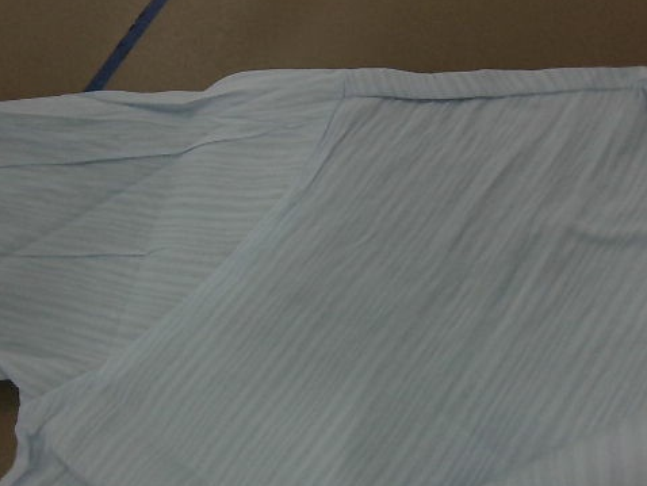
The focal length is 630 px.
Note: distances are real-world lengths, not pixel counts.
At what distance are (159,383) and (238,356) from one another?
3.8 cm

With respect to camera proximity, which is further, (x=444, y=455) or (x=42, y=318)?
(x=42, y=318)

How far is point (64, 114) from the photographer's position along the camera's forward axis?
1.156 ft

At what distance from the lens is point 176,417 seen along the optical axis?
26.7 centimetres

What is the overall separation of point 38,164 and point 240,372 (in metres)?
0.171

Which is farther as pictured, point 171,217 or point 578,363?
point 171,217

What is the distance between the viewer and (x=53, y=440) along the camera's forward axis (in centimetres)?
27.3

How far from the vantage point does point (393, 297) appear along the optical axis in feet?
0.888

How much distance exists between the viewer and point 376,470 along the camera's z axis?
0.241 m

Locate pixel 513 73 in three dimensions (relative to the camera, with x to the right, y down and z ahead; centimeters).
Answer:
(9.0, -8.0, 30.0)

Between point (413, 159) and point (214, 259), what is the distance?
0.344 ft

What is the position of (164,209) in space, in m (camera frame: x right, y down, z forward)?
(-0.080, -0.017, 0.315)

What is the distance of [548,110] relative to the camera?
11.38 inches

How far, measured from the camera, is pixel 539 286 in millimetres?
259

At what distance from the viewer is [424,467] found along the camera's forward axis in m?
0.238

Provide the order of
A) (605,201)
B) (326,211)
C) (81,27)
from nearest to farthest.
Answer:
(605,201), (326,211), (81,27)

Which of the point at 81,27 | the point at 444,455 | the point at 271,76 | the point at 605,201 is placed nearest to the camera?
the point at 444,455

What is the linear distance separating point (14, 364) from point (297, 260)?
0.143m

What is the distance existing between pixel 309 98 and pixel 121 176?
0.106m

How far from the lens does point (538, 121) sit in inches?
11.35

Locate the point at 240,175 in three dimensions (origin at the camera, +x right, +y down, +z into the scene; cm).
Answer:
(-4.1, -3.3, 31.2)

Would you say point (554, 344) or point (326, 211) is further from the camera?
point (326, 211)

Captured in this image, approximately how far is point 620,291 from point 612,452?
7.0cm
